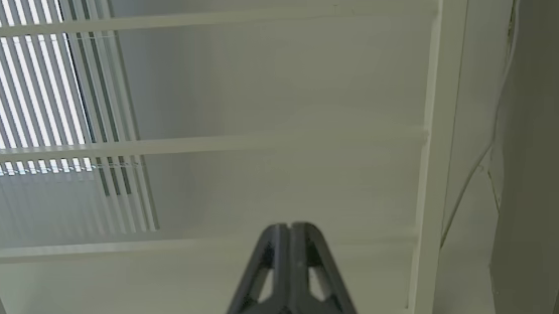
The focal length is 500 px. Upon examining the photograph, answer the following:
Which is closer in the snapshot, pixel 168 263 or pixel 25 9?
pixel 25 9

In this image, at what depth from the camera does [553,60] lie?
0.736 m

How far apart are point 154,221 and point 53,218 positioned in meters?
0.231

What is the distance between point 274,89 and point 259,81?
0.113 ft

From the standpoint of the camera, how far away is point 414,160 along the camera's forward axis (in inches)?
41.17

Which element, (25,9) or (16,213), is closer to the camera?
(25,9)

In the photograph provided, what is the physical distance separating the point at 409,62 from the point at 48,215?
845 mm

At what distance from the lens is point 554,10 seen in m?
0.729

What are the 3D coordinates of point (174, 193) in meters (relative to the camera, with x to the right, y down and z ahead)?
(-0.232, 0.084, 1.078)

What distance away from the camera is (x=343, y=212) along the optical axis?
3.547 feet

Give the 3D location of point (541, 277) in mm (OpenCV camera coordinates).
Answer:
(428, 198, 788)

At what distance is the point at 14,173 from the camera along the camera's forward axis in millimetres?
1055

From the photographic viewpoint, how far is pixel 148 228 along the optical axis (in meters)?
1.096

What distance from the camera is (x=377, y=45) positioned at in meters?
0.975

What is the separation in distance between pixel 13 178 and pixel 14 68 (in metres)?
0.313

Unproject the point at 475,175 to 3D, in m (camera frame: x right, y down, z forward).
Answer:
(0.414, 0.042, 1.039)

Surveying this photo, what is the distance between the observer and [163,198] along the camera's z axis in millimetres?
1083

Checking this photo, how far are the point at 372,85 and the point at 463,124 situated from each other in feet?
0.648

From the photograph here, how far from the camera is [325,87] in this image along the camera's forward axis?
1.005 meters

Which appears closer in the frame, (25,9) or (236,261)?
(25,9)

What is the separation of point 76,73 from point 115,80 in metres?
0.067
